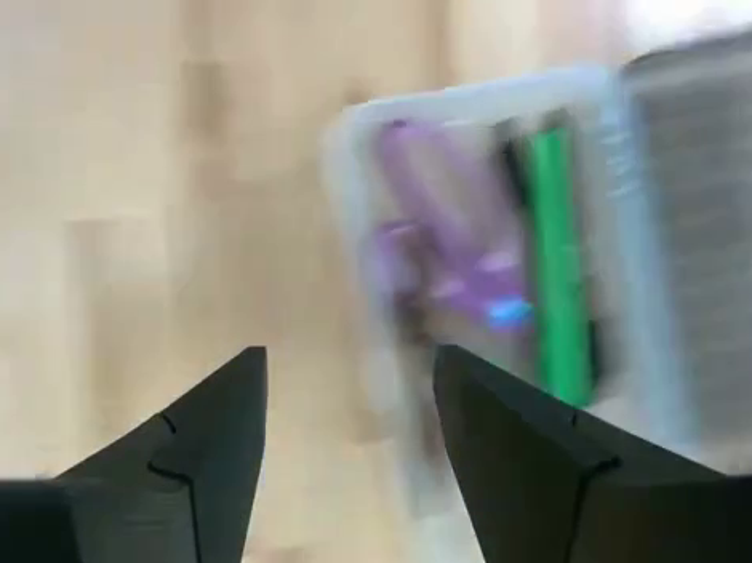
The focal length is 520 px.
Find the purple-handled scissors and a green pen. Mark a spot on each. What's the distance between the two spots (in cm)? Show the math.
Purple-handled scissors: at (471, 280), depth ≈ 23.2 cm
Green pen: at (560, 280), depth ≈ 24.3 cm
Difference in the image plane ≈ 4.6 cm
Depth difference = 24.3 - 23.2 = 1.1 cm
Distance = √(difference in the image plane² + depth difference²) = √(4.6² + 1.1²) = 4.7 cm
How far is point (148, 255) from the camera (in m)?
0.221
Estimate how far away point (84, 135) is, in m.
0.214
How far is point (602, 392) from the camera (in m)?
0.262
